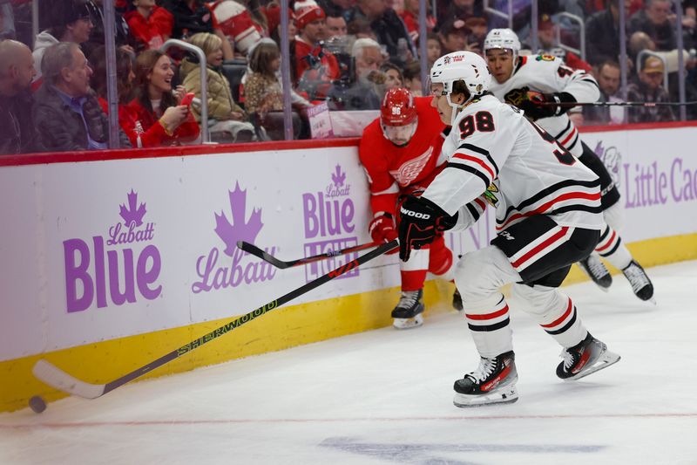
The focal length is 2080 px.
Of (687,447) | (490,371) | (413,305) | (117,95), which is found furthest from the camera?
(413,305)

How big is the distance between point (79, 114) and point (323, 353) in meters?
1.64

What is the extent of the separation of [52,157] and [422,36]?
4.19 metres

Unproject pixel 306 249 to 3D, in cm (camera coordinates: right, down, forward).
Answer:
(-19, 8, 923)

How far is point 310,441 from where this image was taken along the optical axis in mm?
5961

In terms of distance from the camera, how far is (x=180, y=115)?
856 centimetres

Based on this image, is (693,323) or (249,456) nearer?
(249,456)

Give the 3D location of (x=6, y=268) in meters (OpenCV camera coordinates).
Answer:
(-1.13, 0.12, 6.87)

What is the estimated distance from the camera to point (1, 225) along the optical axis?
6867 millimetres

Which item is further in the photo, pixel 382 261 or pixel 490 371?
pixel 382 261

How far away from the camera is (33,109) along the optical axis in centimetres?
737

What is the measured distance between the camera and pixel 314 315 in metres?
9.26

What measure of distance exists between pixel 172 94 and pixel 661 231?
18.4 ft

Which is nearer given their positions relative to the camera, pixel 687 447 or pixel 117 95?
pixel 687 447

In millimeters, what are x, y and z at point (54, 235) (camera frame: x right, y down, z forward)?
(-1010, 9, 7156)

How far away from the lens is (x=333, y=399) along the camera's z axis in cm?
708

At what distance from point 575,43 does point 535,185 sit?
21.8 feet

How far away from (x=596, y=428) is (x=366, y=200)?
4.08m

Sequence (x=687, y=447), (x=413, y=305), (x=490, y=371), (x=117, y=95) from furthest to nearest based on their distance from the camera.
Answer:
(x=413, y=305) > (x=117, y=95) > (x=490, y=371) > (x=687, y=447)

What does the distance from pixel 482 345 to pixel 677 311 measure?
352cm

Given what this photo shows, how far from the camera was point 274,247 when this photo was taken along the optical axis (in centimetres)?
891

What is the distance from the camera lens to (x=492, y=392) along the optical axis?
21.9 feet

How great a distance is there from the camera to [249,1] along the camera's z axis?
9.41 metres
